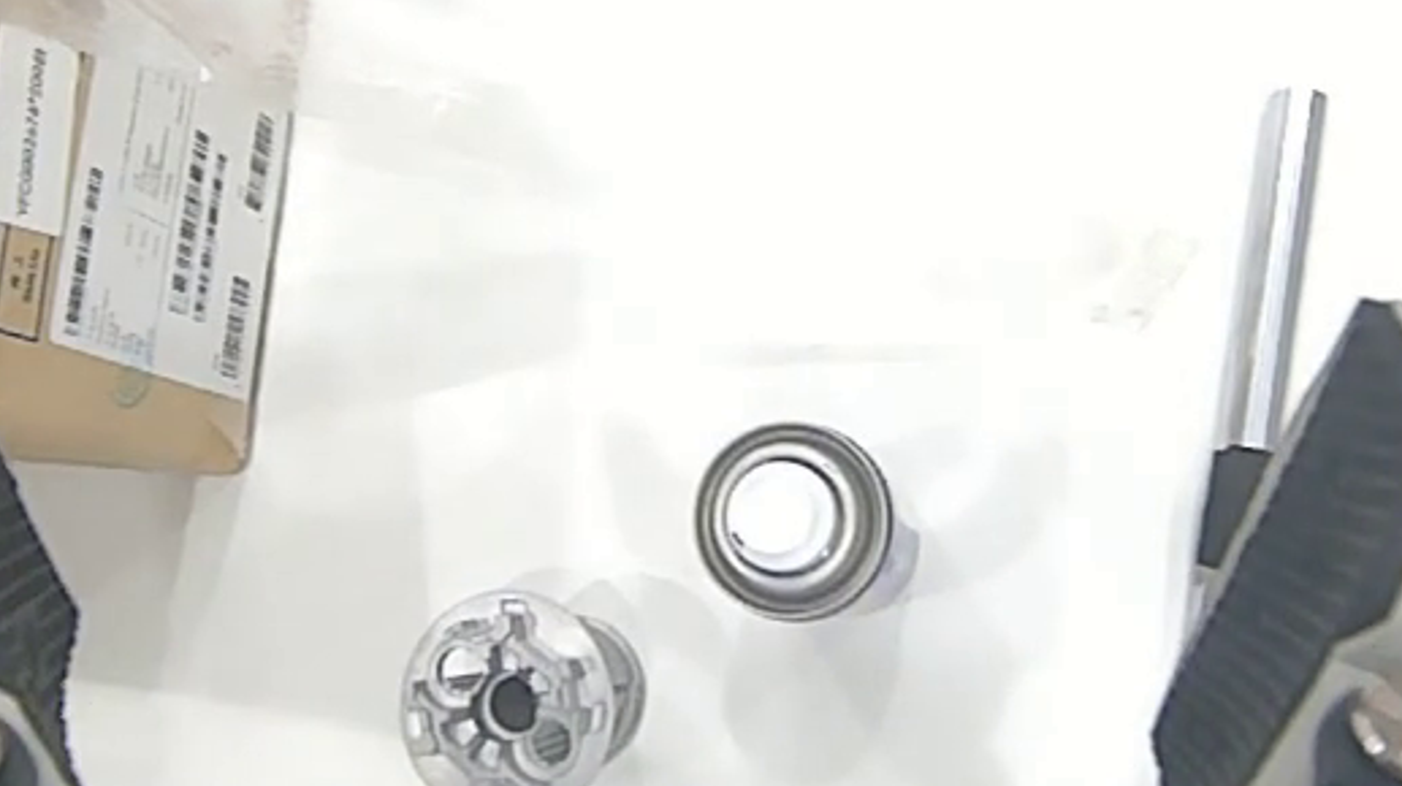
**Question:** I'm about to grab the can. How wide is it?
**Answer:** Just about 4.2 centimeters.

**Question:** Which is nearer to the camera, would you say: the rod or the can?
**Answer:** I'd say the can.

